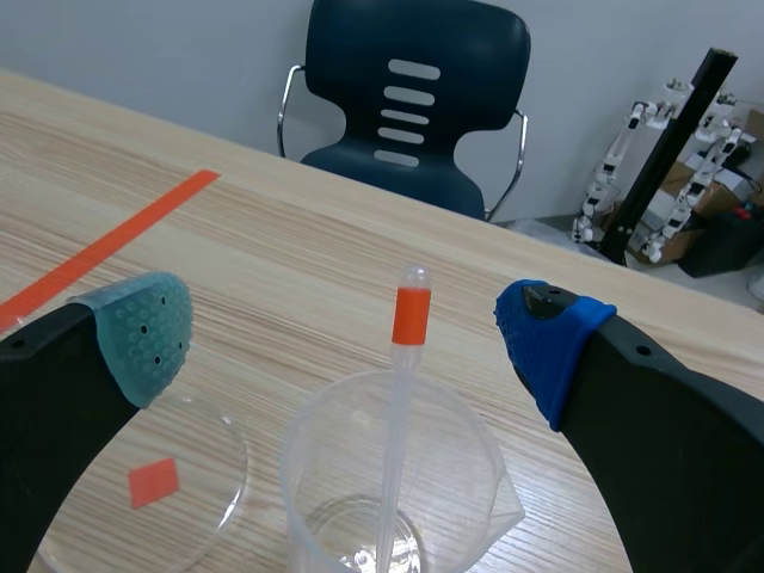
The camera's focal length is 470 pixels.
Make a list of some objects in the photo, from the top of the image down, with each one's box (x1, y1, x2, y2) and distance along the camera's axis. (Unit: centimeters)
1. dark blue chair: [277, 0, 530, 221]; 99.6 cm
2. orange tape strip: [0, 170, 220, 332]; 30.0 cm
3. orange tape strip: [392, 288, 431, 345]; 17.3 cm
4. clear plastic beaker: [281, 371, 524, 573]; 17.7 cm
5. clear petri dish: [38, 390, 247, 573]; 20.7 cm
6. orange tape strip: [128, 458, 179, 509]; 22.5 cm

